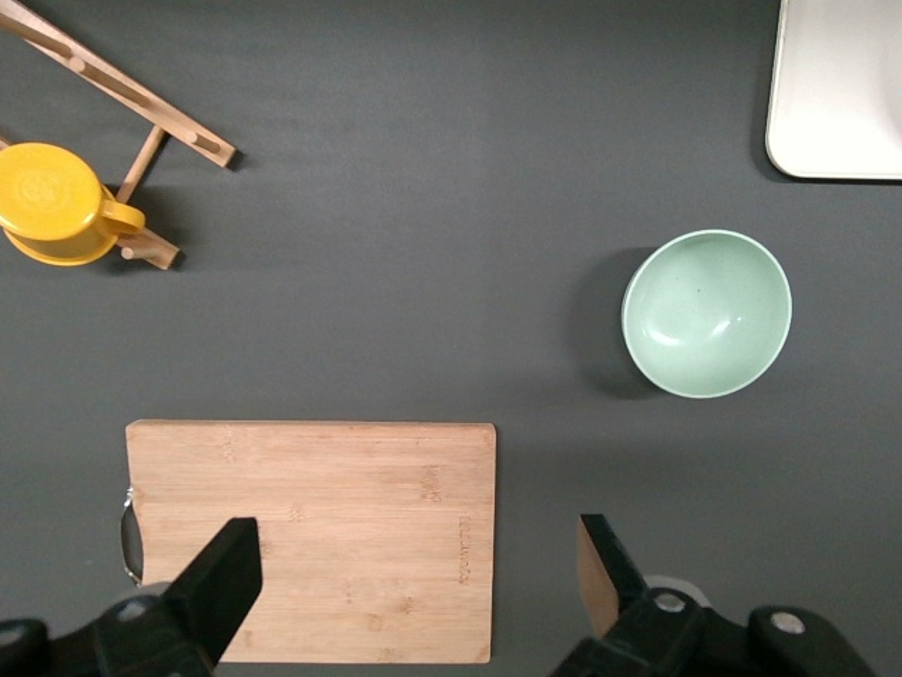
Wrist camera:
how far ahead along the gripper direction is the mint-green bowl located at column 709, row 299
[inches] 12.3in.
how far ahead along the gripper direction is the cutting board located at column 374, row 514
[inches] 12.7in.
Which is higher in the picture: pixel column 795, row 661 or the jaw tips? The jaw tips.
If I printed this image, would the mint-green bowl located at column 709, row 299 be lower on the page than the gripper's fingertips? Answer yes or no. No.
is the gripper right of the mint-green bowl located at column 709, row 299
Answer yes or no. No.
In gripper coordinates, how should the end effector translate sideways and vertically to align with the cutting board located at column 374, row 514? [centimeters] Left by 6.4cm, down by 12.1cm.
